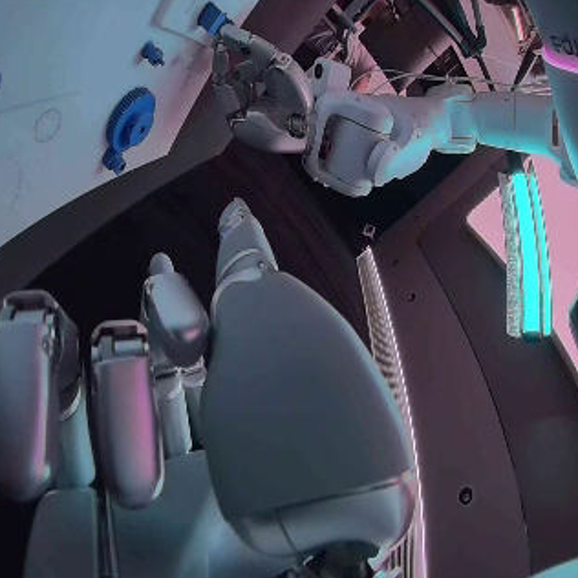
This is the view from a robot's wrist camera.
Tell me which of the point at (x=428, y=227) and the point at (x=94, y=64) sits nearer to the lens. The point at (x=94, y=64)
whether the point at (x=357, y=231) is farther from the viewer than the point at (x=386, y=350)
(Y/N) Y
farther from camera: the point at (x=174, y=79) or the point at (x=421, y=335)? The point at (x=421, y=335)
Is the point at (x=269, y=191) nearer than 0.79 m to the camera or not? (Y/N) N
